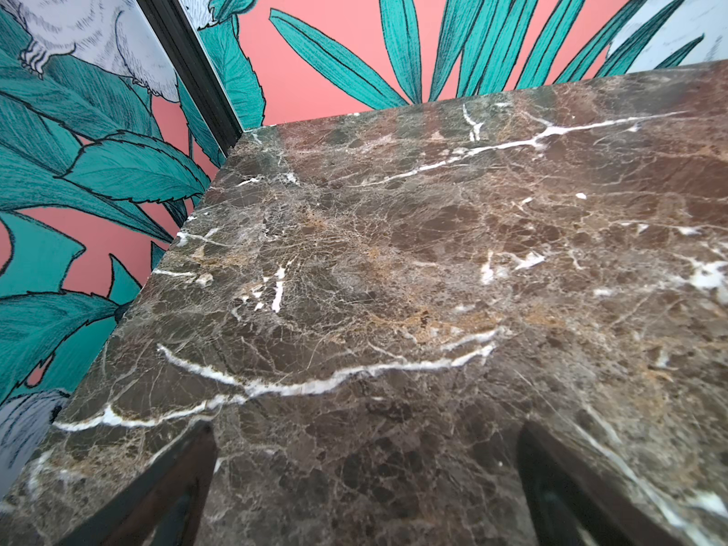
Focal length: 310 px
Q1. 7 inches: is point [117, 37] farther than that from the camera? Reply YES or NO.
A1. YES

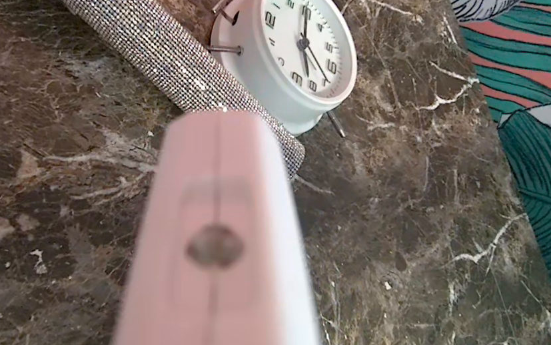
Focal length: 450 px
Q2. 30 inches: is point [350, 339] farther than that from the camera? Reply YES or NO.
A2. NO

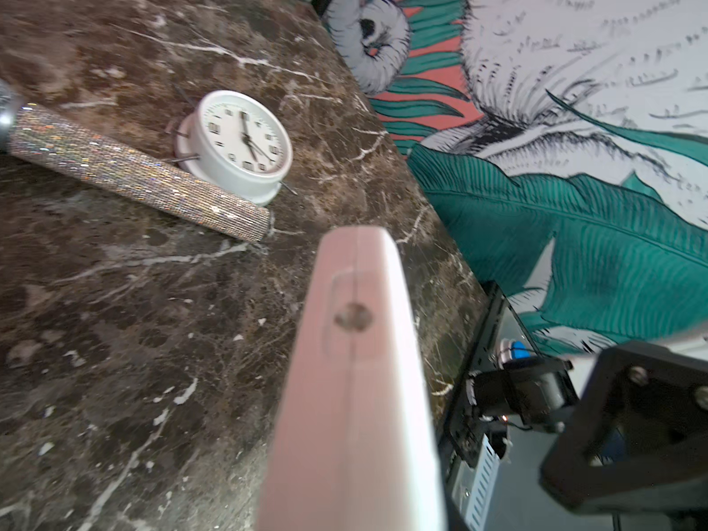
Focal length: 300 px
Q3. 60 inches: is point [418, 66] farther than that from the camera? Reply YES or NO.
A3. NO

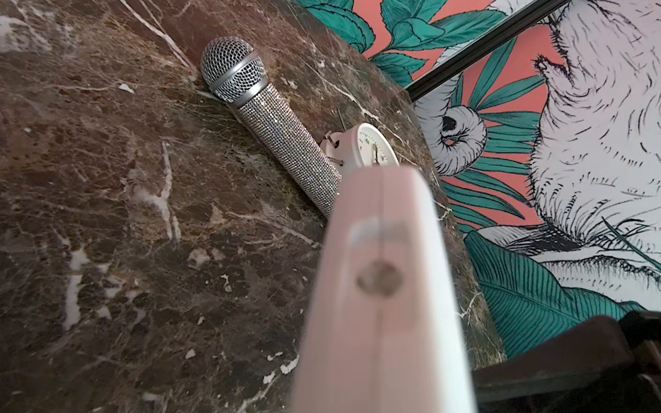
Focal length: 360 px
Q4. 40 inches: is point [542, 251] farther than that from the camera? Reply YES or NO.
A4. NO

